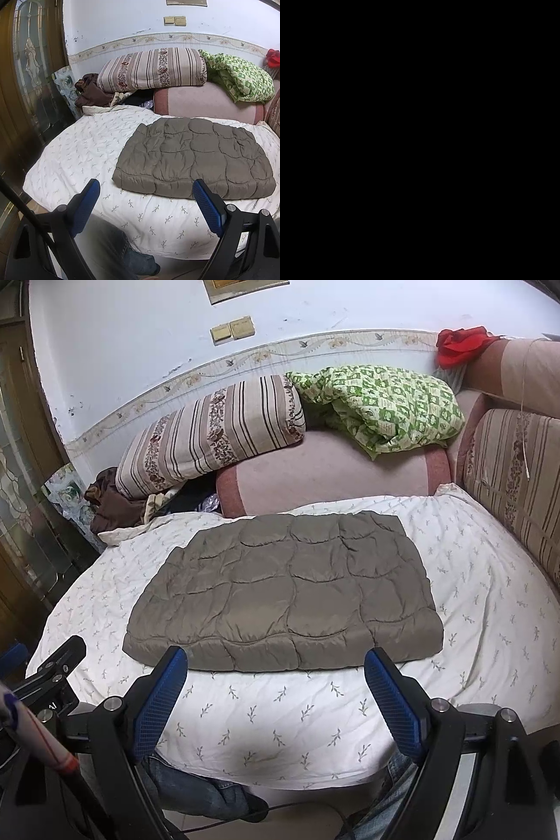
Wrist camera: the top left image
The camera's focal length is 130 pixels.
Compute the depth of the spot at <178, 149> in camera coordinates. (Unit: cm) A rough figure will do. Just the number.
38
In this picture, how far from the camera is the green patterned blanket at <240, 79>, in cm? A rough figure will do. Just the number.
53
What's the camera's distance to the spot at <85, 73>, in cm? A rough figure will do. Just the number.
115
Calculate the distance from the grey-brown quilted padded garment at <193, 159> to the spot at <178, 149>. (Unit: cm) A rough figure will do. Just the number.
6
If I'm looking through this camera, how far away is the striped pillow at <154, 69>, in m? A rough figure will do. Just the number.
0.76
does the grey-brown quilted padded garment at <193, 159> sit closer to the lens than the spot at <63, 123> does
Yes
